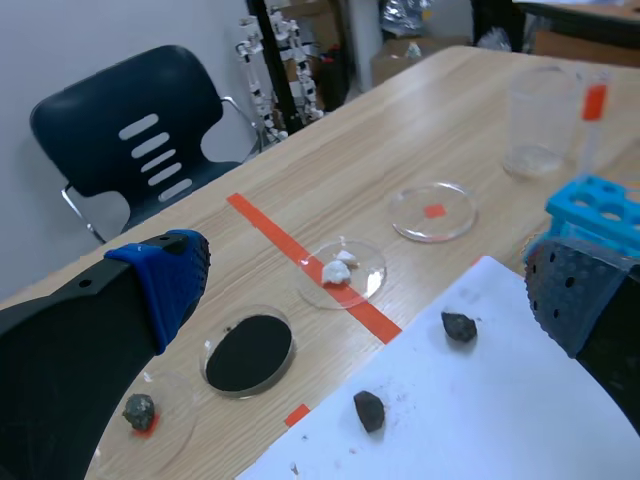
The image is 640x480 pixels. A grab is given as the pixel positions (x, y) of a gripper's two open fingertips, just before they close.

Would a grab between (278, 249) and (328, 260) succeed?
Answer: No

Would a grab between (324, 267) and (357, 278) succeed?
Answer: Yes

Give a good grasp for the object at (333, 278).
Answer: [[318, 258], [366, 285]]

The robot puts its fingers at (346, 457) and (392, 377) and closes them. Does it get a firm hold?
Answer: Yes

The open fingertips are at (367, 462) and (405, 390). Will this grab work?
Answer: No

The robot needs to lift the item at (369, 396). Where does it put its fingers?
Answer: [[345, 424], [396, 400]]

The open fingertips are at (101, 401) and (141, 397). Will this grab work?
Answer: No

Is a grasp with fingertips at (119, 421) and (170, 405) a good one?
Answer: Yes

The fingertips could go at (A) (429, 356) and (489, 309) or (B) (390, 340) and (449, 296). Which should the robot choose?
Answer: A

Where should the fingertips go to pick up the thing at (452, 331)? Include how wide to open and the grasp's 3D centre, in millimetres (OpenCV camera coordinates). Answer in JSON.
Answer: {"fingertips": [[415, 328], [504, 335]], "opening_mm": 69, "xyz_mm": [109, 68, 316]}

